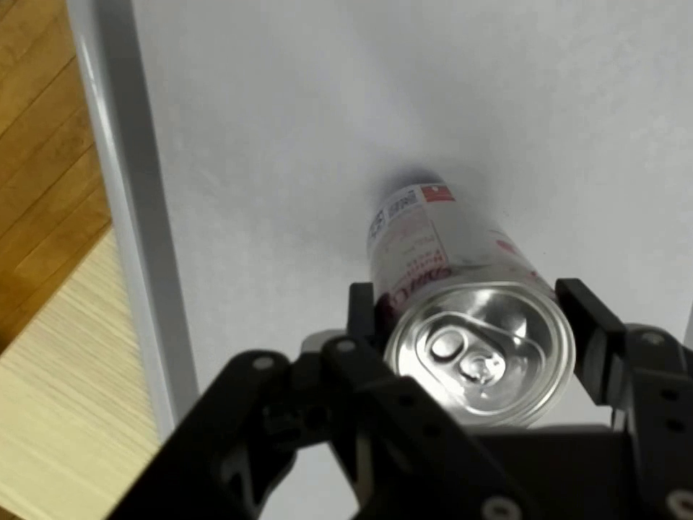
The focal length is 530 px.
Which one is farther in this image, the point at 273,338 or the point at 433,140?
the point at 273,338

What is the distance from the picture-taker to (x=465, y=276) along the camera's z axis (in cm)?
14.3

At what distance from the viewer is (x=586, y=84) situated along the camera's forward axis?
0.750 ft

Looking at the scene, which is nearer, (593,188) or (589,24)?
(589,24)

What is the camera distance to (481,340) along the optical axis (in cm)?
14.5

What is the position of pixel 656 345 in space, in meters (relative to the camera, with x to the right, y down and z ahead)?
(0.071, 0.020, 0.117)

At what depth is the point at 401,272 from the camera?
0.16 m

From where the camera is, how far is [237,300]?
0.913ft

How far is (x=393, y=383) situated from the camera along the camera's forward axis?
100 mm

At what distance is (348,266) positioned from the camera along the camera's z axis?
0.879 feet

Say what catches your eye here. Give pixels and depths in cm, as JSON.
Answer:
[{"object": "can", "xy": [419, 243], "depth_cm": 16.9}, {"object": "tray", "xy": [284, 107], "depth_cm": 23.9}]

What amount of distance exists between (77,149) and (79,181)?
6.2 centimetres

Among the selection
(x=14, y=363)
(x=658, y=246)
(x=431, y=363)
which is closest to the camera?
(x=431, y=363)

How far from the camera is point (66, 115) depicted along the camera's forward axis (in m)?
0.98

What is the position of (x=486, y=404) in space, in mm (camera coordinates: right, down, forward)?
(40, 42, 151)

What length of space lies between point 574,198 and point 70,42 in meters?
0.96

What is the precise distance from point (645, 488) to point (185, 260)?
0.24 m

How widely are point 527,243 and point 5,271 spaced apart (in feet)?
3.79
